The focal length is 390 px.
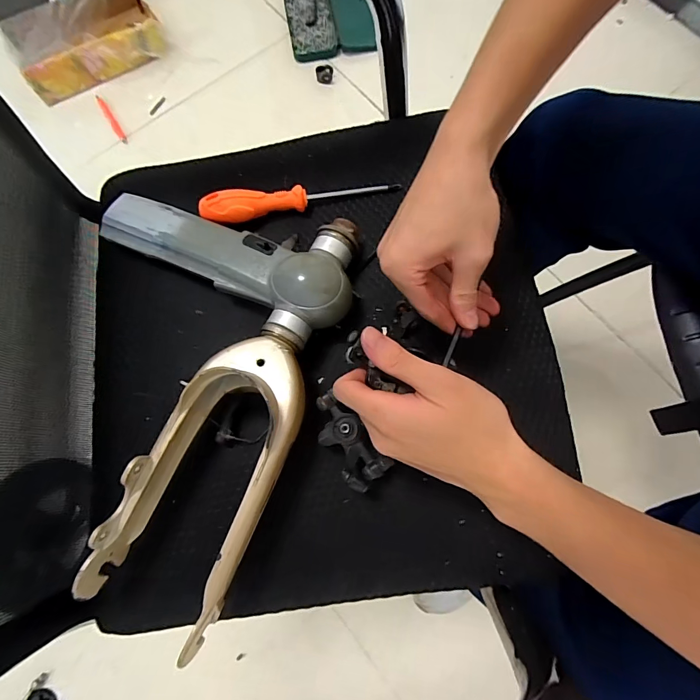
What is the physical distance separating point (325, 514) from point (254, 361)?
14.4cm

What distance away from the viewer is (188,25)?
1.027m

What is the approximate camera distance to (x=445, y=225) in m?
0.248

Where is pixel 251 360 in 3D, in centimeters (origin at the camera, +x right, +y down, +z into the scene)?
(-8.1, 0.9, 32.0)

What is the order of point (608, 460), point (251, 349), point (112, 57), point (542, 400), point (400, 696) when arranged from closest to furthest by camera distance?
point (251, 349) → point (542, 400) → point (400, 696) → point (608, 460) → point (112, 57)

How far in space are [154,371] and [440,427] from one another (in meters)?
0.286

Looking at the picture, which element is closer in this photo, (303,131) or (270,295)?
(270,295)

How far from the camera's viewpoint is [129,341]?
1.287 ft

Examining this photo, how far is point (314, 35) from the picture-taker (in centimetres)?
105.6

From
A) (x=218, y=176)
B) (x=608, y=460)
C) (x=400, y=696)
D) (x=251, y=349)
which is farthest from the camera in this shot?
(x=608, y=460)

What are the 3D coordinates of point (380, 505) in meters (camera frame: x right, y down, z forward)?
(0.026, 0.134, 0.336)

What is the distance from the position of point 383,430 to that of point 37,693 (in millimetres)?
942

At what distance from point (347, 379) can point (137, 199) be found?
0.990 ft

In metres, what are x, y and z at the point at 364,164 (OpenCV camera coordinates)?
(0.015, -0.199, 0.418)

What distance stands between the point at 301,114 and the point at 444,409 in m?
1.049

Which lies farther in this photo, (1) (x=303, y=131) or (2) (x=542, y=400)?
(1) (x=303, y=131)

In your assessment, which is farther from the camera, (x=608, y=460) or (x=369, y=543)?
(x=608, y=460)

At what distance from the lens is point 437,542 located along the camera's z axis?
0.325m

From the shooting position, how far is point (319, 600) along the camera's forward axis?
0.331 metres

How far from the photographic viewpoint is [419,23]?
3.616 feet

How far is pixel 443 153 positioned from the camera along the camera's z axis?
0.244 metres

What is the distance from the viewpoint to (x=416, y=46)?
1123 mm

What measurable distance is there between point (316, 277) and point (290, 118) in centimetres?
89.4
